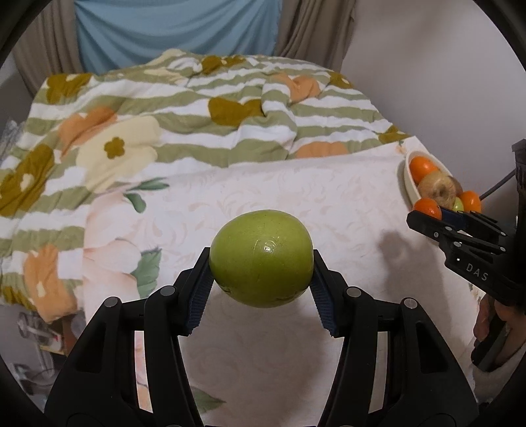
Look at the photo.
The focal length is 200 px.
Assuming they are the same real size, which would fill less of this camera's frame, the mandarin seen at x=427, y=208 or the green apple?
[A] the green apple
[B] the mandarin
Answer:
B
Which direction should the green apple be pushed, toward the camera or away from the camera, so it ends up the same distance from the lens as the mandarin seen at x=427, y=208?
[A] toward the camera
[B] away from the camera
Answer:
B
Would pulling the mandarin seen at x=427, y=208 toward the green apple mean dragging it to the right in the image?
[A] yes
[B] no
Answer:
B
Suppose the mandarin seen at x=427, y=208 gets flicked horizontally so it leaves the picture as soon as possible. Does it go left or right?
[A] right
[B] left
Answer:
A
